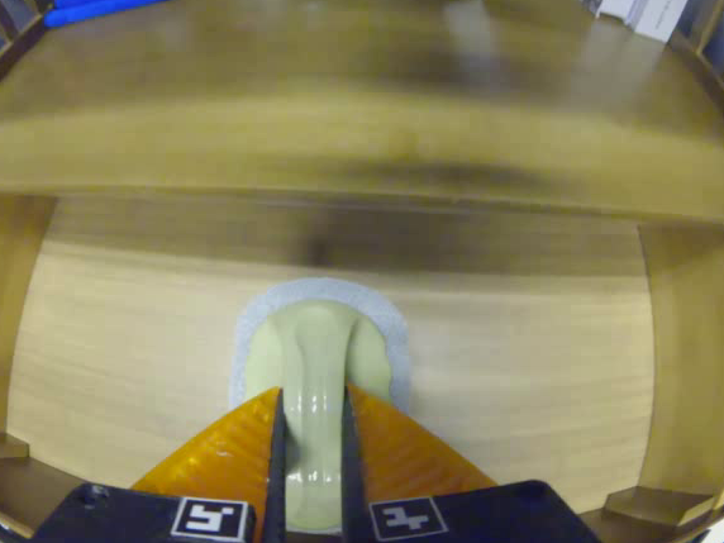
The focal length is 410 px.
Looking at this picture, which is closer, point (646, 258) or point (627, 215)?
point (627, 215)

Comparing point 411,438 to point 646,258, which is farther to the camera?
point 646,258

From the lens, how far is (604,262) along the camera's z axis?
0.261 m

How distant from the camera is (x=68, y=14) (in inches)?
7.82

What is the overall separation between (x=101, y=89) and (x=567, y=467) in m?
0.386

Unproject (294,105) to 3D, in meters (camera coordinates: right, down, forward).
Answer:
(-0.028, -0.082, 0.161)

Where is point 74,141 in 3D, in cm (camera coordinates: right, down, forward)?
(-14.2, -7.1, 15.5)

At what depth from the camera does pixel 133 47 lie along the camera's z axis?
0.185 meters

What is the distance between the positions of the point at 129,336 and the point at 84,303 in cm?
5.0

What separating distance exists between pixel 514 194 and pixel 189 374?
213 millimetres

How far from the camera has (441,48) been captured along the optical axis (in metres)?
0.181

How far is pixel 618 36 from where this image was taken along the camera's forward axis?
202mm

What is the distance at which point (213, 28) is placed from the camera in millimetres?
190

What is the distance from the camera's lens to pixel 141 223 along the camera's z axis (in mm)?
265

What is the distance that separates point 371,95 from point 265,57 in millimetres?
65

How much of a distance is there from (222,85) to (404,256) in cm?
16.0

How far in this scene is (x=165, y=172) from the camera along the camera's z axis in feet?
0.486

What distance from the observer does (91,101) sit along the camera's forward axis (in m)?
0.166

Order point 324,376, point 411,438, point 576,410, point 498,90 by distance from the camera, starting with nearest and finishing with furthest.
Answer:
1. point 411,438
2. point 324,376
3. point 498,90
4. point 576,410

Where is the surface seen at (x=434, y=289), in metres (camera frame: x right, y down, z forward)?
(0.046, 0.013, 0.252)

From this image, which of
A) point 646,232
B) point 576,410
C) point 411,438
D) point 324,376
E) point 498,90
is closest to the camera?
point 411,438

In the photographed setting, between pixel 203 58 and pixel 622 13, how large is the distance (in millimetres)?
302

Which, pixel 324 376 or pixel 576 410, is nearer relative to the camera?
pixel 324 376
